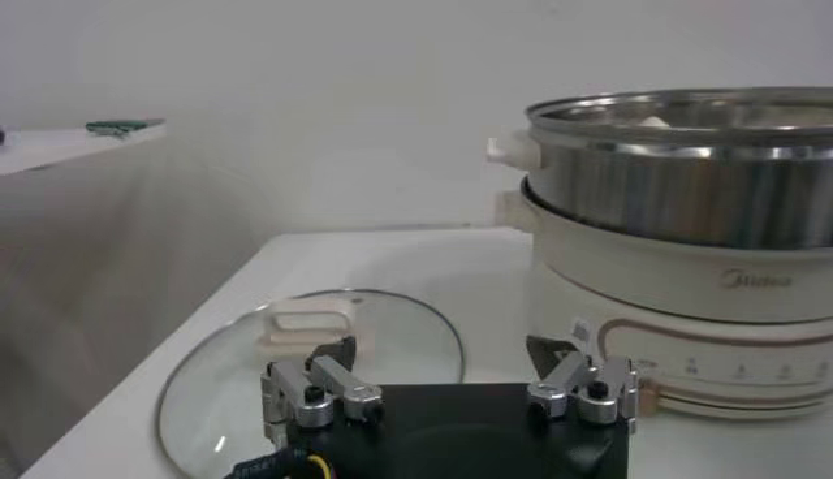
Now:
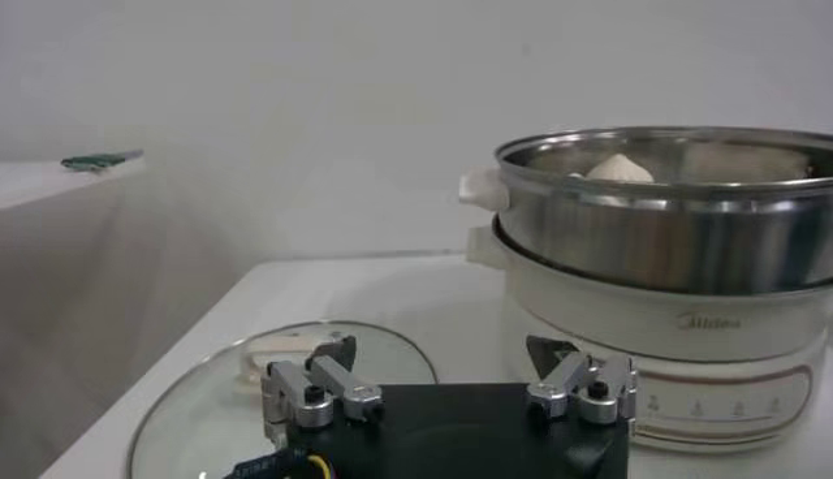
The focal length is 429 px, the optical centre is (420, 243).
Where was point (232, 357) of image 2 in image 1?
[255, 320]
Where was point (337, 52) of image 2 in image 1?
[359, 18]
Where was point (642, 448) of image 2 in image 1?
[679, 414]
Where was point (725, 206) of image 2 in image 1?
[776, 153]
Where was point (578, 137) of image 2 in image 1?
[611, 101]
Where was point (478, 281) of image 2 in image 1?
[500, 254]
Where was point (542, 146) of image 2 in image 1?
[574, 109]
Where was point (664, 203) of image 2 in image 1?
[708, 151]
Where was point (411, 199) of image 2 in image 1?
[433, 171]
